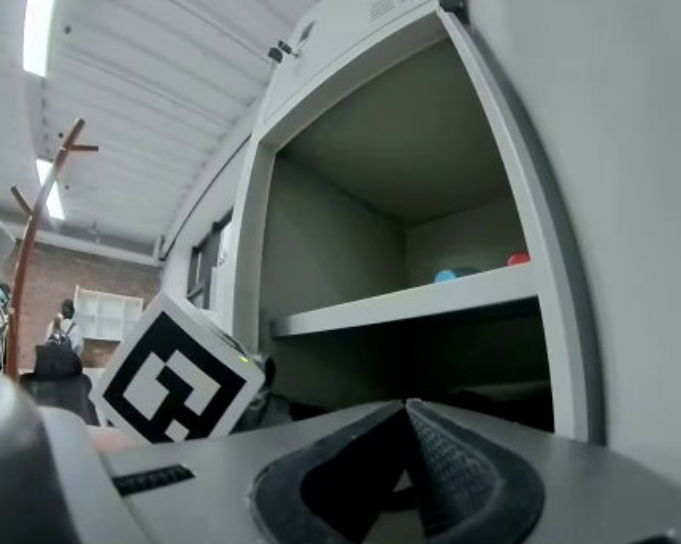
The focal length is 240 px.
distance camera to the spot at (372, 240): 47 centimetres
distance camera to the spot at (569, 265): 6 centimetres
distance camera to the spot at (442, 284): 14 centimetres
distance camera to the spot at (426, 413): 9 centimetres
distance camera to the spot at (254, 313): 24 centimetres
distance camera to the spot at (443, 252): 50 centimetres
